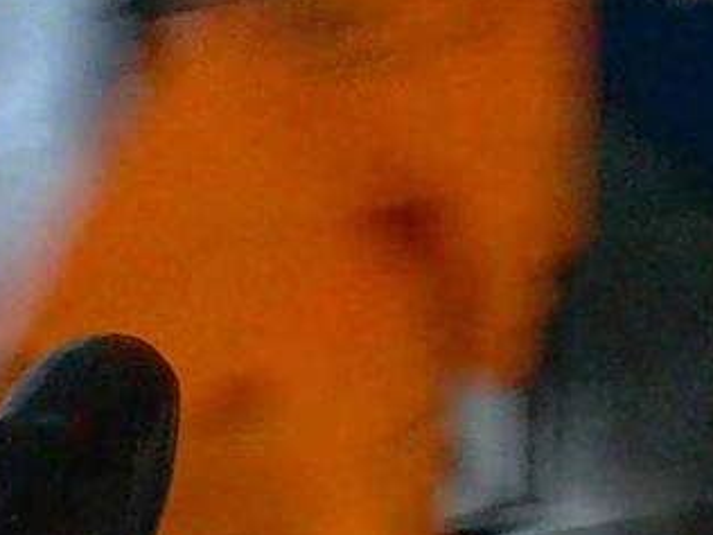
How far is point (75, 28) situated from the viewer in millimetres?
305

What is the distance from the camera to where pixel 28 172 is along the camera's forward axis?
0.300 m

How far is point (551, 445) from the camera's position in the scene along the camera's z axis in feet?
3.180

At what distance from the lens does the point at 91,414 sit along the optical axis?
8.0 centimetres

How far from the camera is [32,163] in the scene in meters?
0.300

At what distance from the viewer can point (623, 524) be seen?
926 mm
